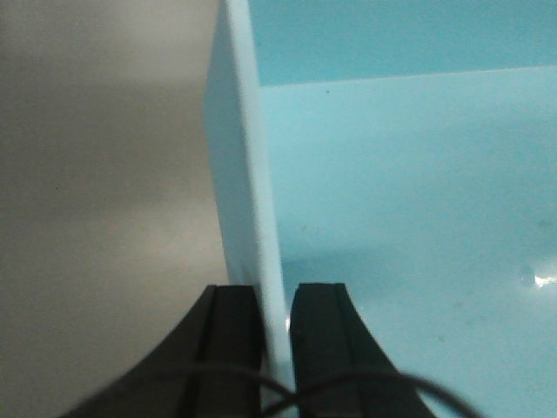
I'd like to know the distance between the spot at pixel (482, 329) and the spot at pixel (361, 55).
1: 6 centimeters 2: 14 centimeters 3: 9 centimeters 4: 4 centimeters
2
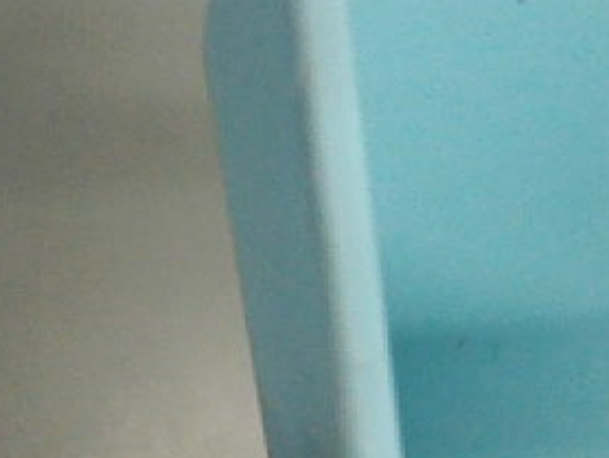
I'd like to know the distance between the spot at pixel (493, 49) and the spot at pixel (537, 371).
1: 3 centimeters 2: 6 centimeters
2
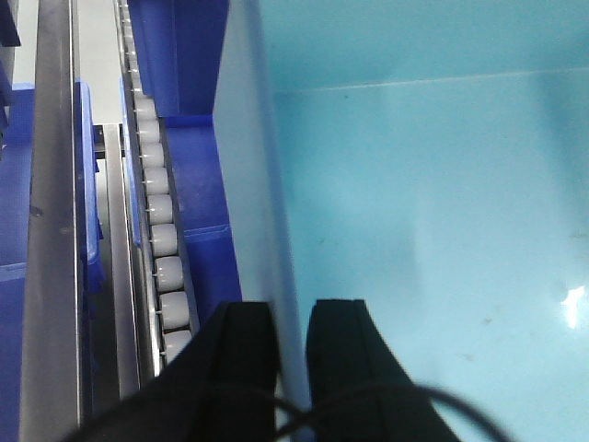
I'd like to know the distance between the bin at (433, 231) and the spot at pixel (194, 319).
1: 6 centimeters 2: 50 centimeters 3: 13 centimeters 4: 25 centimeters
4
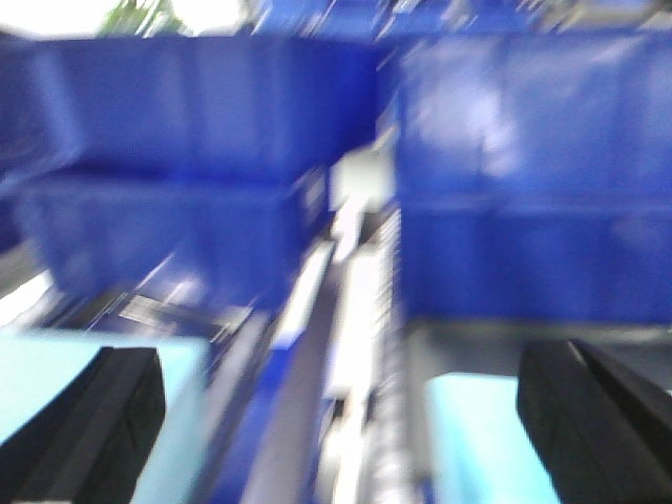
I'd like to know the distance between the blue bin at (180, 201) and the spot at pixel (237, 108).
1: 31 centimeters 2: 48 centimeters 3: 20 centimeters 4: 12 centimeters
4
